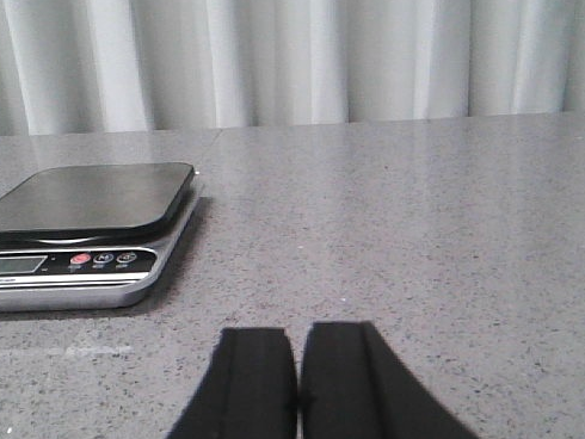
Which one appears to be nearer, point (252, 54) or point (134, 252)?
point (134, 252)

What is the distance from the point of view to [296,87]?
0.800 meters

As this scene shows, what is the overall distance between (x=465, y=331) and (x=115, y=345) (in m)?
0.188

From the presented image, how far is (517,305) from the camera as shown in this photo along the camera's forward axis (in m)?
0.337

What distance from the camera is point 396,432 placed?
0.077 meters

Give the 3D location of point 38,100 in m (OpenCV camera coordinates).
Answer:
(-0.349, -0.163, 0.805)

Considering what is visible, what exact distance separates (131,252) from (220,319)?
8.1 cm

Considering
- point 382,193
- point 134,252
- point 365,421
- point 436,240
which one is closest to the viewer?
point 365,421

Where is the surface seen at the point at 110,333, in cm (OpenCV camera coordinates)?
(-10.2, 6.4, 33.0)

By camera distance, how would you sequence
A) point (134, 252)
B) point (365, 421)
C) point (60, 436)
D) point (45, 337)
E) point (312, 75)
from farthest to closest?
point (312, 75)
point (134, 252)
point (45, 337)
point (60, 436)
point (365, 421)

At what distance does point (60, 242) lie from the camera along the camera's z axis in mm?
390

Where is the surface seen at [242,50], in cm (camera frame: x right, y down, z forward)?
(-6.6, -22.5, 77.8)

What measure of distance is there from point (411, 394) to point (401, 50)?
73.3 centimetres

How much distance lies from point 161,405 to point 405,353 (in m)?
0.122

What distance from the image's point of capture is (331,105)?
796 mm

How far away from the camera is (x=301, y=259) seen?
404mm

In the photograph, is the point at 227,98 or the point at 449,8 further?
the point at 227,98

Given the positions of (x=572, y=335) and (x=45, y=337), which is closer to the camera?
(x=572, y=335)

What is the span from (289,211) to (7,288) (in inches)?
8.77

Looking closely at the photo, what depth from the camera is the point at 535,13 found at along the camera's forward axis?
0.723 m

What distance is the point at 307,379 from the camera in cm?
9.4

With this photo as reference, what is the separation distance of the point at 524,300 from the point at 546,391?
3.19 inches

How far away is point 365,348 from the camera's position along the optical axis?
4.00 inches
